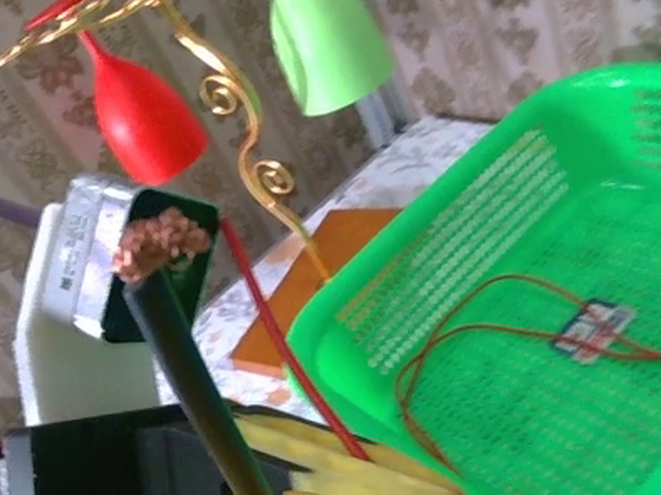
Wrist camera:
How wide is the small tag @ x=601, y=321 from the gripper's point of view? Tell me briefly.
About 31 mm across.
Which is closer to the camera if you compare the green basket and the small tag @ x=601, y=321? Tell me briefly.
The small tag is closer to the camera.
